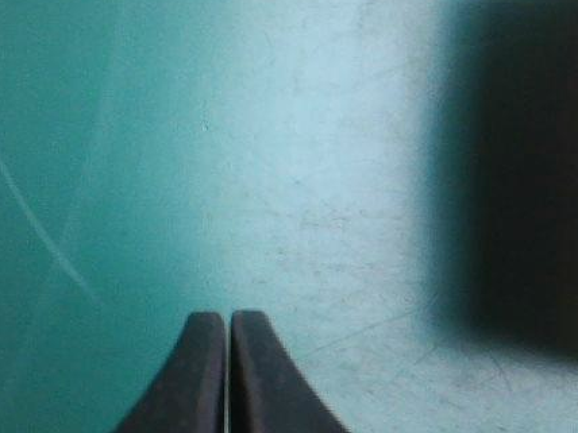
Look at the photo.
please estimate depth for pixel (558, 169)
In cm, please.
25.7 cm
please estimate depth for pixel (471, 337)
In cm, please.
24.7 cm
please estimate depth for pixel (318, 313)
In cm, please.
23.9 cm
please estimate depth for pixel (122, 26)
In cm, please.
23.5 cm
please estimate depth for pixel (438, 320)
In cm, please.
24.5 cm
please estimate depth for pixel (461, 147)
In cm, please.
25.2 cm
